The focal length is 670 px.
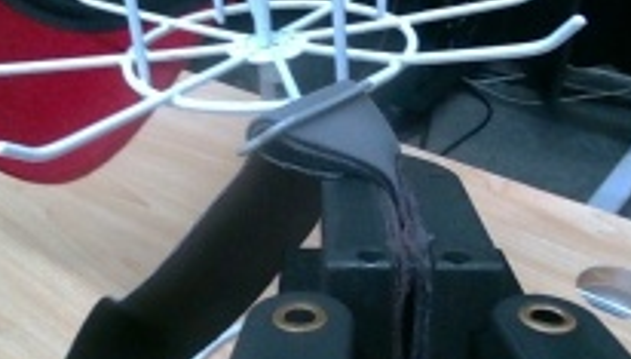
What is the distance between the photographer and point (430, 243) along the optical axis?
84mm

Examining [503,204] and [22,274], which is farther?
[503,204]

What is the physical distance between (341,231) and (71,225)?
0.435m

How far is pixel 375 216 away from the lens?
0.095 meters

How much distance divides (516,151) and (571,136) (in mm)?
185

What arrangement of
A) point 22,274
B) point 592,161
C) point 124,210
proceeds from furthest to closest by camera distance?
point 592,161 → point 124,210 → point 22,274

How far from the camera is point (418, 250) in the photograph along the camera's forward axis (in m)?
0.085

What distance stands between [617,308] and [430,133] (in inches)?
57.66

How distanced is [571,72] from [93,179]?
6.286 ft

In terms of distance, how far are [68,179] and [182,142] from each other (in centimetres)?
28.5

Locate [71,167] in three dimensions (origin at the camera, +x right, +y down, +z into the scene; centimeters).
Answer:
(-11.0, -0.6, 30.3)

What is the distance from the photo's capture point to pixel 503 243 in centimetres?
46.4

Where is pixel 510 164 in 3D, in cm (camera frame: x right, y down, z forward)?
(50.2, -4.0, 171.6)

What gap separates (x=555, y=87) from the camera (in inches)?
64.62

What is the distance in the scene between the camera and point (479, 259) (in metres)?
0.081

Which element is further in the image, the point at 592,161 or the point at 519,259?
the point at 592,161

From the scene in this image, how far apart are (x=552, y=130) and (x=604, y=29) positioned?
46.5 centimetres

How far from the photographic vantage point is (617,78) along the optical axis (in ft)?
6.842

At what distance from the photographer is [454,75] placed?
2.000 meters

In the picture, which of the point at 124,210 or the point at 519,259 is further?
the point at 124,210

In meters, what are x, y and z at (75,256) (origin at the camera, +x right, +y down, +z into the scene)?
(-0.164, 0.052, 0.456)

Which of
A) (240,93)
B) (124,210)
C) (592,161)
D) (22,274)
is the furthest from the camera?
(592,161)

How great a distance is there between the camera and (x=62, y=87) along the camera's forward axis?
32.0 cm
